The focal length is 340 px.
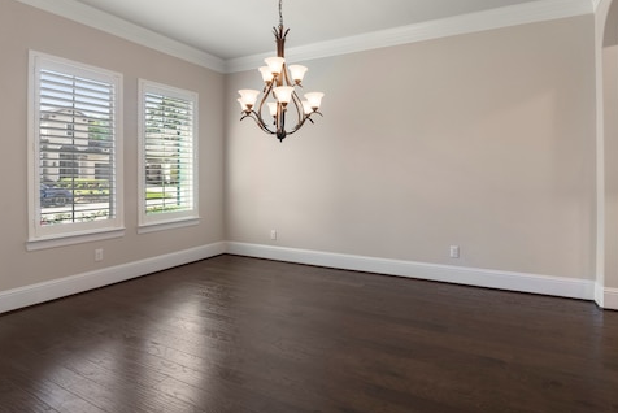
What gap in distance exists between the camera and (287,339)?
104 inches

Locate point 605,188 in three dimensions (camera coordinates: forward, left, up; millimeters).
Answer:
(2809, -2626, 159)

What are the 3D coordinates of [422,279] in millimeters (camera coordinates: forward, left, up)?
(3929, -1331, -831)

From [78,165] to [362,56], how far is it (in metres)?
3.38

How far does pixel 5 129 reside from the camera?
3140 millimetres

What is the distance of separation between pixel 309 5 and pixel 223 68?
7.49ft

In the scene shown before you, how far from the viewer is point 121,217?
4086 mm

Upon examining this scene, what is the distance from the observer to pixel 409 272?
158 inches

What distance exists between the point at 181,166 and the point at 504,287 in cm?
423

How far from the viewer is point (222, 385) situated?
83.0 inches

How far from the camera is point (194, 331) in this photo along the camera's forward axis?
9.25 feet

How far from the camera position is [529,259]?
338 cm

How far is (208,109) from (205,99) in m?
0.15

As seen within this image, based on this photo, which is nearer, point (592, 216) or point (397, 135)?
point (592, 216)

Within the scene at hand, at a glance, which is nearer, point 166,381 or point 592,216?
point 166,381

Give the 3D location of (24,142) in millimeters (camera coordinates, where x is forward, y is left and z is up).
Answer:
(3247, 2556, 602)

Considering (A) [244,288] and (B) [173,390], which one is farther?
(A) [244,288]

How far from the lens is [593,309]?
2.94 m

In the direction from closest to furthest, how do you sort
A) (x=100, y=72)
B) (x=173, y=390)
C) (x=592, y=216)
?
(x=173, y=390), (x=592, y=216), (x=100, y=72)

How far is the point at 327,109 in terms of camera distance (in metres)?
4.37

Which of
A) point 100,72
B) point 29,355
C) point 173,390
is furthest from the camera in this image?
point 100,72

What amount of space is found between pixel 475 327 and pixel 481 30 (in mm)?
2971

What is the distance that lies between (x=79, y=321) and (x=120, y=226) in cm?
126
